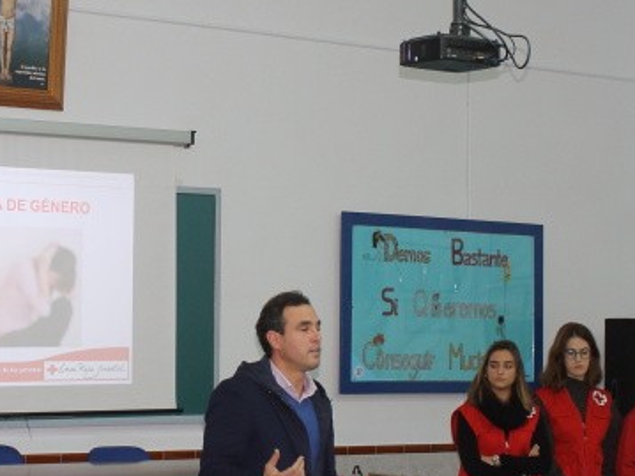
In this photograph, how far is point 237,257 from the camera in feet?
24.6

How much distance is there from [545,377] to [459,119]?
1.84 m

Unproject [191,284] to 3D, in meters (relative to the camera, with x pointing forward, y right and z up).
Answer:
(7.35, -0.60, -0.22)

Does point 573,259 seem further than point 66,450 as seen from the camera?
Yes

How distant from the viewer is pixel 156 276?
283 inches

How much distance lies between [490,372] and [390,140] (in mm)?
2007

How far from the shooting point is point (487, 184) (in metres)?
8.49

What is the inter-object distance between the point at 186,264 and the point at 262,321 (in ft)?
7.84

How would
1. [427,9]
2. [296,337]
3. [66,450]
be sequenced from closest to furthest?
[296,337], [66,450], [427,9]

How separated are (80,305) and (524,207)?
2811 mm

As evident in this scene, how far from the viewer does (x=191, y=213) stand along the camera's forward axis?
24.2 feet

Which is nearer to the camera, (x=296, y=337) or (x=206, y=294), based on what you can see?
(x=296, y=337)

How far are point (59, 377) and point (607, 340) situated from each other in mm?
3226

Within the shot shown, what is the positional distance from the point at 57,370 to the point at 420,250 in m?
2.19

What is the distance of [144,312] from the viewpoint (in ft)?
23.5

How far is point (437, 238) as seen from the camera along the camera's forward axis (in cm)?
824

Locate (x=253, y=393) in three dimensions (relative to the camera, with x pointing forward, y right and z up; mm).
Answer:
(4876, -202, -494)

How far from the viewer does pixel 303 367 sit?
16.2 feet

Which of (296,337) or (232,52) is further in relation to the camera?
(232,52)

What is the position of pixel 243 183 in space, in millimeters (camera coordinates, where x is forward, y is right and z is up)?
(7546, -365, 269)

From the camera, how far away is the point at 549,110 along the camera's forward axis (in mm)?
8764

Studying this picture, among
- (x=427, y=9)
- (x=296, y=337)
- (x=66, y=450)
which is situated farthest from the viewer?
(x=427, y=9)

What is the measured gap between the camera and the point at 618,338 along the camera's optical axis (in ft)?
27.9
